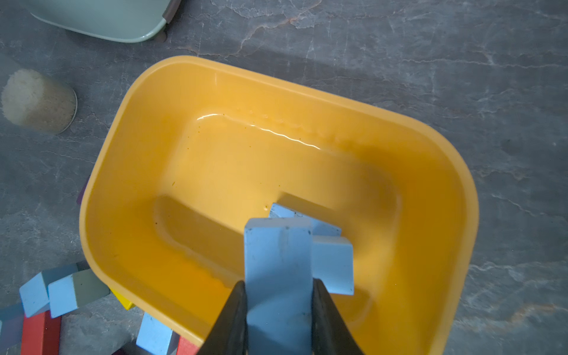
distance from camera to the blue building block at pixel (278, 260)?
3.2 inches
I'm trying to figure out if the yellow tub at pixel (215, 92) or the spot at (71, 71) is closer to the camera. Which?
The yellow tub at pixel (215, 92)
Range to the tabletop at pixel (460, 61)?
6.9 inches
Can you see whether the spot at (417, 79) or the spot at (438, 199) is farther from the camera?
The spot at (417, 79)
